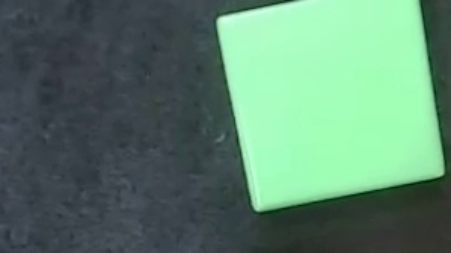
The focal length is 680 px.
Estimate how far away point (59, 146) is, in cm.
13.1
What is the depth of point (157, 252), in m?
0.14
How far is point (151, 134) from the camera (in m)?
0.13
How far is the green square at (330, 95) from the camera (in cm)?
11.8
